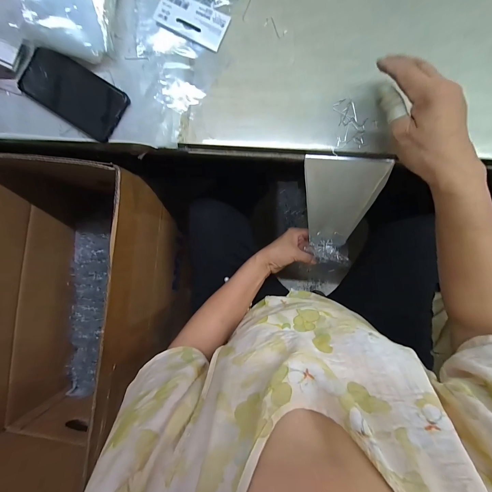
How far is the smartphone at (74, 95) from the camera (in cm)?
35.7
